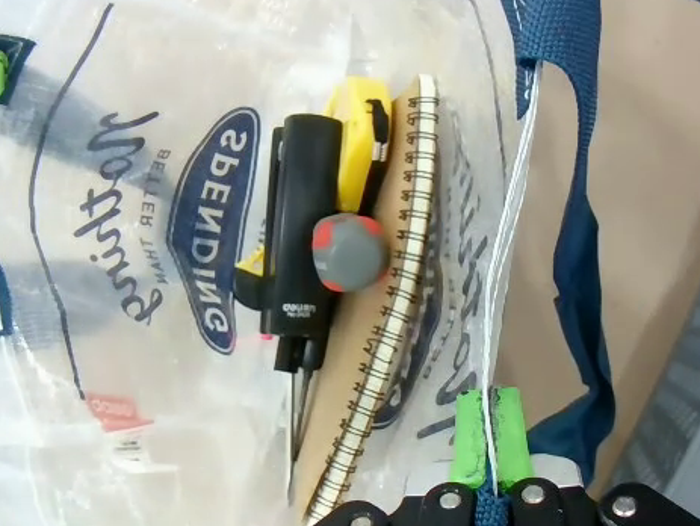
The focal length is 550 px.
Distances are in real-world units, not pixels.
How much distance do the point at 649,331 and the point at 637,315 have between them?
0.015 metres

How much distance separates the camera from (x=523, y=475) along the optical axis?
10.9 cm

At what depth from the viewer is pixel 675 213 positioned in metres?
0.332

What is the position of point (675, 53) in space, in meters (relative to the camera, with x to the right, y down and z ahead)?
(0.235, -0.160, 0.335)

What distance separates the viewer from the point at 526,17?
0.122 meters

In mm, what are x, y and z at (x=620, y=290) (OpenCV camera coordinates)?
(180, 17, 334)

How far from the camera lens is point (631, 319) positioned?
0.332 meters

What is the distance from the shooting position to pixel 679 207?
13.04 inches

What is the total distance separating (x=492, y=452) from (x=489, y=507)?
0.016 meters

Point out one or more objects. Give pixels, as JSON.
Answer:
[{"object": "navy strap handle", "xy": [575, 250]}]

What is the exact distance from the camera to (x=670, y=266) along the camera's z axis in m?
0.330

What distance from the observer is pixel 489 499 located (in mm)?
101

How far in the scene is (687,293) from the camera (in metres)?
0.326

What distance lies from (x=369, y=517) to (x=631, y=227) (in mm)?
313

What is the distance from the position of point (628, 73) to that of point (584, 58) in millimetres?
266
